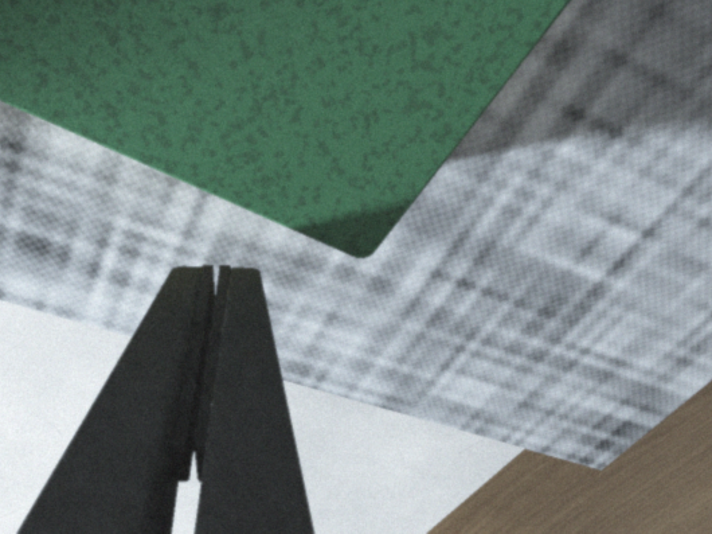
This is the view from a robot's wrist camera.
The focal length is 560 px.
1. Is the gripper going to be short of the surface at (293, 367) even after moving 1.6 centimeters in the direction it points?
Yes
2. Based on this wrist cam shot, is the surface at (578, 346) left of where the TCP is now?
No
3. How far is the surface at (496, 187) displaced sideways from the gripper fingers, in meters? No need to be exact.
Roughly 0.06 meters right for the surface at (496, 187).
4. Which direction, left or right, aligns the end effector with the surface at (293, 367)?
Should be right.
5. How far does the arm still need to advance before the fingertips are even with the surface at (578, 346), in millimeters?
It's 33 millimeters.
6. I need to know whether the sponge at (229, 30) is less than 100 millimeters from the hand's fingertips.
Yes
